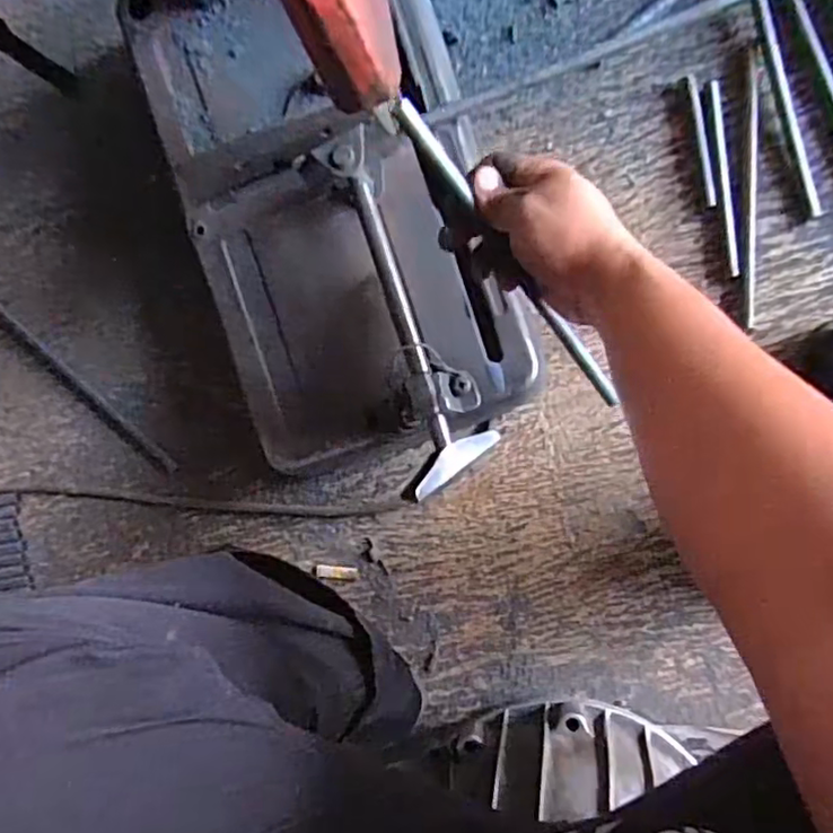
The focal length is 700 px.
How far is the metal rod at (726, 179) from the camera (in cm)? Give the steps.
Edges: (712, 79), (735, 278)
Actual size ~ 17.2 cm
Size in pixels = sqrt((735 - 712)**2 + (278 - 79)**2) = 200 px
Depth = focal length * actual size / size in pixels = 700 * 17.2 / 200 = 60.2 cm
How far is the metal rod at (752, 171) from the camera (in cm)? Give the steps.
Edges: (754, 48), (747, 330)
Actual size ~ 24.3 cm
Size in pixels = sqrt((754 - 747)**2 + (330 - 48)**2) = 282 px
Depth = focal length * actual size / size in pixels = 700 * 24.3 / 282 = 60.3 cm
